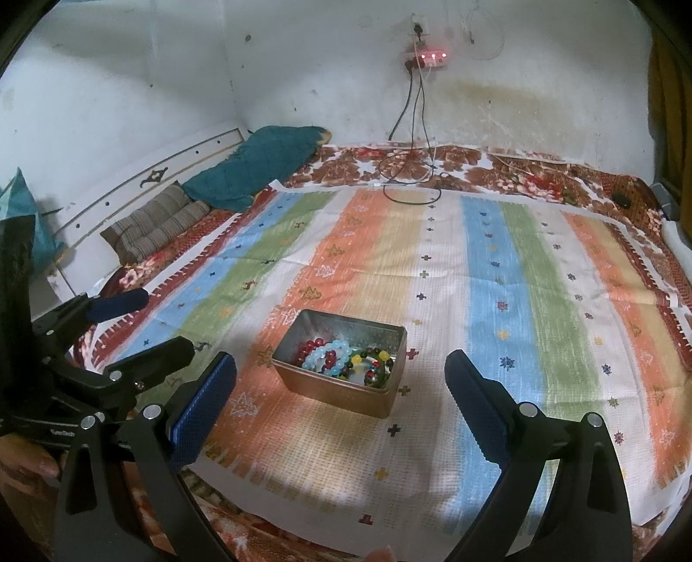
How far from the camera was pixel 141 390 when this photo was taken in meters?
0.088

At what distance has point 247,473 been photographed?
0.741 ft

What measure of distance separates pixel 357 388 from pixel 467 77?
1.105 meters

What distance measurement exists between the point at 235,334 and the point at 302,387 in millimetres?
169

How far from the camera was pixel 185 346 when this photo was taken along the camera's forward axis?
0.119 metres

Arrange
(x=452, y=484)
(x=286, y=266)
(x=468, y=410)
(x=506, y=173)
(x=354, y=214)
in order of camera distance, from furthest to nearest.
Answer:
(x=506, y=173) > (x=354, y=214) > (x=286, y=266) > (x=452, y=484) > (x=468, y=410)

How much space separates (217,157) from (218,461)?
1237 mm

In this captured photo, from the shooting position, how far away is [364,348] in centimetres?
35.2

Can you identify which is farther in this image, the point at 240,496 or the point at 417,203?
the point at 417,203

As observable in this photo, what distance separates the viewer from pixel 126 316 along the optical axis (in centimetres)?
45.3

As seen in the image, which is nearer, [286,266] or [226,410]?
[226,410]

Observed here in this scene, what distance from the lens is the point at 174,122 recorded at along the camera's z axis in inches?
33.09

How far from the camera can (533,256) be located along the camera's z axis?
0.468m

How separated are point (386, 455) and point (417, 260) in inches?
14.21

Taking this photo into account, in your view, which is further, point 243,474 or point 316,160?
point 316,160

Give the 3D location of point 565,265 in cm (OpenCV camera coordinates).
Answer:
(46.8, -3.5, 43.3)

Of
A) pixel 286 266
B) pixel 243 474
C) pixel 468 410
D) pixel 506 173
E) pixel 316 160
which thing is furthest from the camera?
pixel 316 160

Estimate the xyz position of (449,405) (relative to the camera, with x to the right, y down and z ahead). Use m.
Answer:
(0.123, 0.147, 0.277)

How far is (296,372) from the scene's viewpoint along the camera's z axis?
0.281 m

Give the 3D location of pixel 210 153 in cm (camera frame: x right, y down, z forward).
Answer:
(-62.9, -59.3, 103.6)

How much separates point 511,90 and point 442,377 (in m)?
1.065

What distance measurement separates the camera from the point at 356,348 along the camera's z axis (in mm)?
357

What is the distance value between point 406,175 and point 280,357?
765mm
